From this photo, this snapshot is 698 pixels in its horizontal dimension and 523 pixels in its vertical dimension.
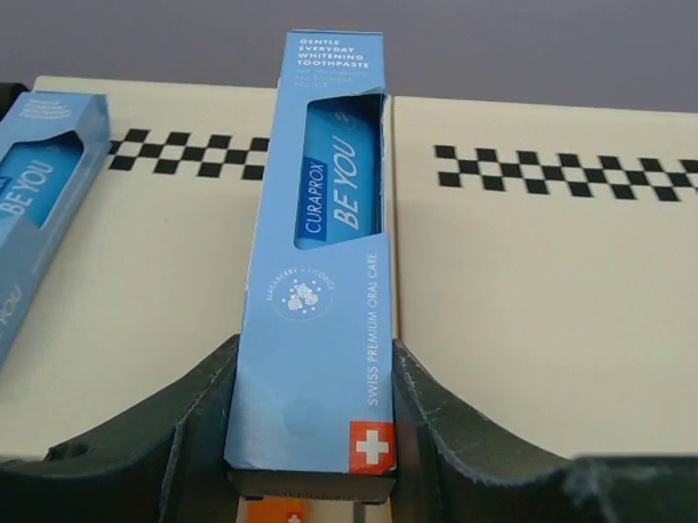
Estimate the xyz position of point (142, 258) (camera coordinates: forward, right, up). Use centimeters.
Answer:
(24.0, -9.6, 0.2)

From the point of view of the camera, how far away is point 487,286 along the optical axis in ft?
0.776

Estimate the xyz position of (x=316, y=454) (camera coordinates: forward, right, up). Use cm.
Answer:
(11.0, -0.7, -4.1)

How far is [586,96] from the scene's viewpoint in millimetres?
447

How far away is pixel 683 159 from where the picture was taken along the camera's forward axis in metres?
0.306

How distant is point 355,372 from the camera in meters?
0.121

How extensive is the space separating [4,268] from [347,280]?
0.145 metres

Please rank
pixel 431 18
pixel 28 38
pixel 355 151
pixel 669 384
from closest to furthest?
pixel 355 151
pixel 669 384
pixel 431 18
pixel 28 38

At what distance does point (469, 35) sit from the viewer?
1.349ft

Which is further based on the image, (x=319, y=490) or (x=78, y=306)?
(x=78, y=306)

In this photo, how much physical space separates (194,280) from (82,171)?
0.087 m

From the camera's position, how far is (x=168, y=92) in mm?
329

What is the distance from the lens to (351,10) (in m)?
0.400

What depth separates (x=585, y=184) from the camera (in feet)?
0.947

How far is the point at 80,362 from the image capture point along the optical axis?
0.658ft

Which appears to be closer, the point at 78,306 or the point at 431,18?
the point at 78,306

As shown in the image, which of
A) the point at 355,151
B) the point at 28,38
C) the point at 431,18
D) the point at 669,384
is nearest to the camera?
the point at 355,151

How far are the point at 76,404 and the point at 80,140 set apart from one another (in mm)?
139

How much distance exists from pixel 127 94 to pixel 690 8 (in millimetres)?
410

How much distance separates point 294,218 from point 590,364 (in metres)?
0.141

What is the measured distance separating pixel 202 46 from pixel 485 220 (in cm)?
29.5

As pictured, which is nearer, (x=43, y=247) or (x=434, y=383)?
(x=434, y=383)

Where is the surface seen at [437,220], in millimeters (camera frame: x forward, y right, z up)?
(264, 44, 21)
